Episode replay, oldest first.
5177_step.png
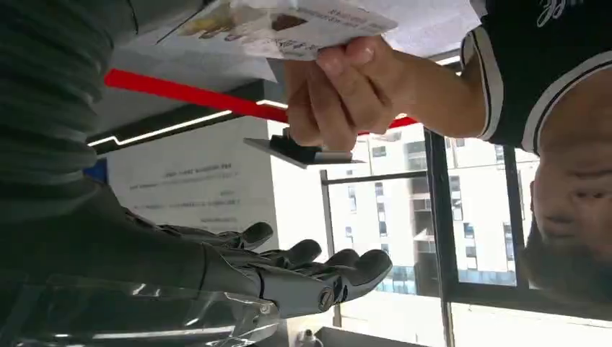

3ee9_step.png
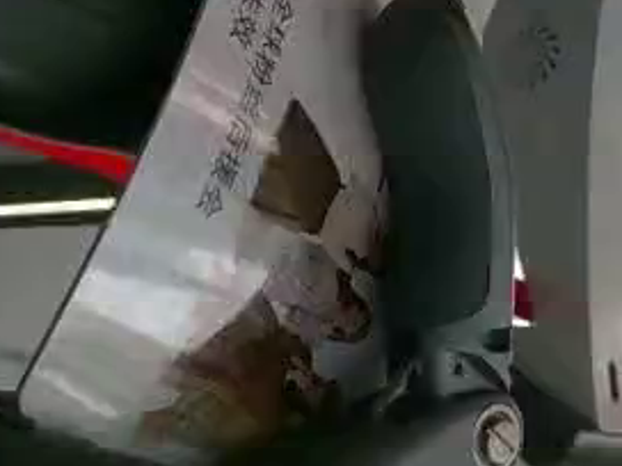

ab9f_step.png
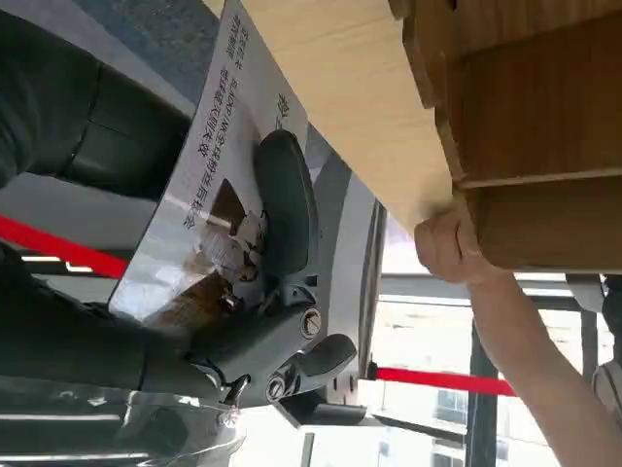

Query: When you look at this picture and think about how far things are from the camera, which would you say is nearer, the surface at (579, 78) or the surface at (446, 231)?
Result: surface at (579, 78)
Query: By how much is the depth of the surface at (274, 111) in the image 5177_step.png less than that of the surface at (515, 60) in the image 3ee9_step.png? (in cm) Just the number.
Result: 19.2
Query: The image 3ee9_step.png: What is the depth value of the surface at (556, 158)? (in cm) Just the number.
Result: 125.7
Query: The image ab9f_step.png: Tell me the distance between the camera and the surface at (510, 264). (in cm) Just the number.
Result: 14.1
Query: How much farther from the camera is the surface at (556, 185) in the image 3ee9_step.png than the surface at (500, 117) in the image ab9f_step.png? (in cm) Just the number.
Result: 111.5
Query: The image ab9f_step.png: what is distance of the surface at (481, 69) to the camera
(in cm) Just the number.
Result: 14.4
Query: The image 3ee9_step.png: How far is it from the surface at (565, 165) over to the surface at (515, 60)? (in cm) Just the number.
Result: 18.1
